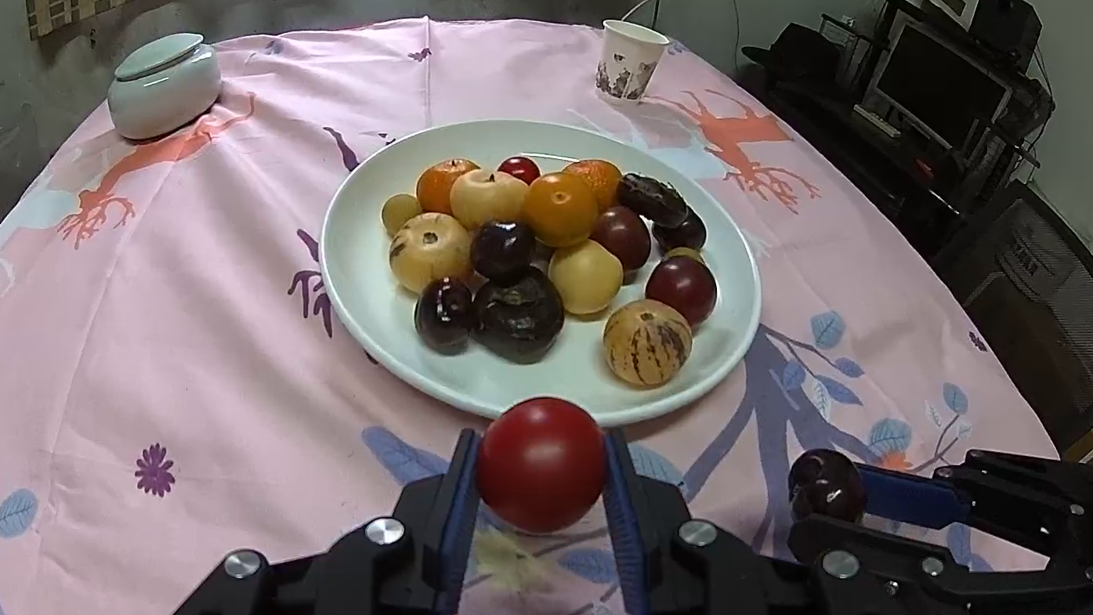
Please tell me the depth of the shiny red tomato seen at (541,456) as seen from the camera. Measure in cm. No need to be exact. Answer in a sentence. The distance between the camera and the shiny red tomato seen at (541,456) comes out to 10 centimeters.
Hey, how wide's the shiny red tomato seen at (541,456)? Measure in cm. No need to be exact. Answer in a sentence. Measured across, the shiny red tomato seen at (541,456) comes to 3 centimeters.
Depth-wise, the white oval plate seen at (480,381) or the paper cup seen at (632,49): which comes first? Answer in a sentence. Comparing how far the white oval plate seen at (480,381) and the paper cup seen at (632,49) are from the camera, the nearer is the white oval plate.
